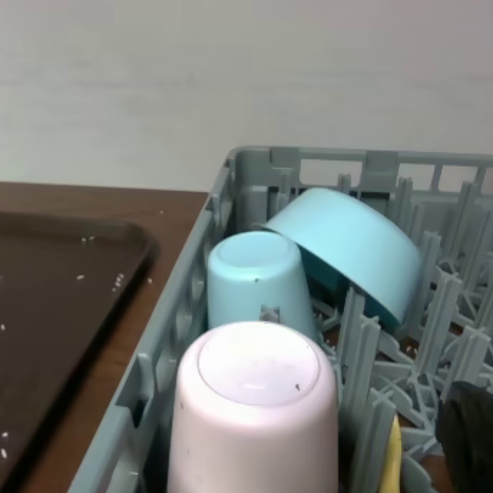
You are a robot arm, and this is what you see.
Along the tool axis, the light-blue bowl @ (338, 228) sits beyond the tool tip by 20.2 centimetres.
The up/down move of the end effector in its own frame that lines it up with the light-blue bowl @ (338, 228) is 3.5 centimetres down.
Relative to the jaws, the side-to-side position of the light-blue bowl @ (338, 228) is 8.5 centimetres right.
